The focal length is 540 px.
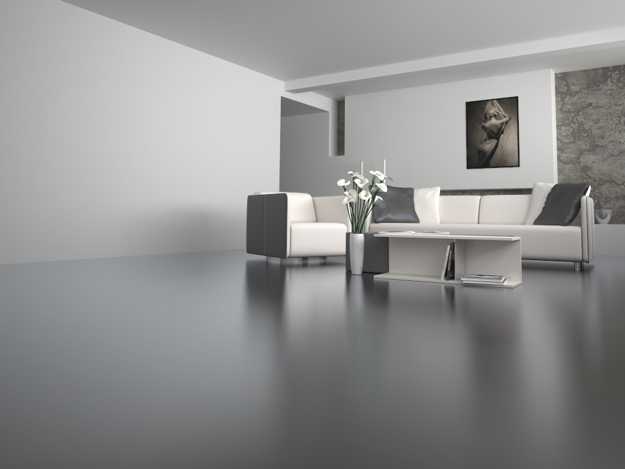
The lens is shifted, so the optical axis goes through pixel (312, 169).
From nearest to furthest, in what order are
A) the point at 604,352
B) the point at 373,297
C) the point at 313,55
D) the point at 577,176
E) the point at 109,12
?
the point at 604,352, the point at 373,297, the point at 109,12, the point at 313,55, the point at 577,176

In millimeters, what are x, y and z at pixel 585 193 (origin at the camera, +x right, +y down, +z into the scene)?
(2549, 224, 5027)

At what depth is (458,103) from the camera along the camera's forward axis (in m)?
8.06

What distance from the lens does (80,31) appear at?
537 centimetres

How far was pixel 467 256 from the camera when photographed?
12.6 ft

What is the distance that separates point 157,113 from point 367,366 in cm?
512

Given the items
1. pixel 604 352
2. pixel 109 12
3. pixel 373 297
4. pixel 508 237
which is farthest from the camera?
pixel 109 12

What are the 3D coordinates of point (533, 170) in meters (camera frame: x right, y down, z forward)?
(3.04, 0.00, 7.39)

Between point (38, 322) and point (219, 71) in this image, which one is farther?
point (219, 71)

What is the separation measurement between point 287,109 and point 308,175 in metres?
1.21

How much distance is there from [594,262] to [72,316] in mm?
5190

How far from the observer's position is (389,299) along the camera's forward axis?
9.43 ft

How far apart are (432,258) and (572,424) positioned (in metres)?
2.86

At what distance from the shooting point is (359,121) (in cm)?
897

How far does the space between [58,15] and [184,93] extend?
1.68m

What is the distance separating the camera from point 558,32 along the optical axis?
5927mm

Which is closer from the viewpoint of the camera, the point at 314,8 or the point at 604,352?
the point at 604,352

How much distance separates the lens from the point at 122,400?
126 cm

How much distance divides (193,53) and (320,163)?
133 inches

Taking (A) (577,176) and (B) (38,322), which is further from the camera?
(A) (577,176)

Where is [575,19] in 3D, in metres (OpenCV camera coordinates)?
(2.71, -1.55, 5.55)

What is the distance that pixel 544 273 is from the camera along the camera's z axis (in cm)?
439

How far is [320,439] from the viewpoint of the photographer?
41.4 inches
